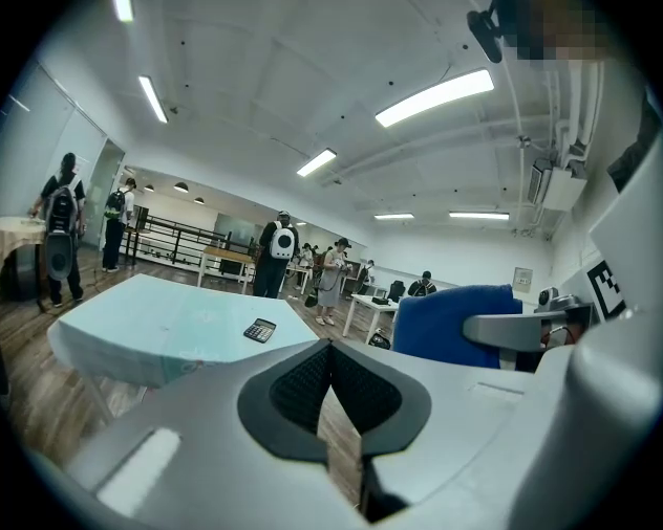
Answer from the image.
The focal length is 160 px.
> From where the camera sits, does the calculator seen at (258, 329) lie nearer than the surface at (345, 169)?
Yes
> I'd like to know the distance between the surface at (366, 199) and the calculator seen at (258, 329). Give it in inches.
The distance is about 193.5 inches.
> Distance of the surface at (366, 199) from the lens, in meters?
4.741 meters, roughly.
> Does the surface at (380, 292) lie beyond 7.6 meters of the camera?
No
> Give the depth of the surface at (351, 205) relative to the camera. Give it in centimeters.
Roughly 545.2 centimeters.
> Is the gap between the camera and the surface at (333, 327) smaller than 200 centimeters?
No
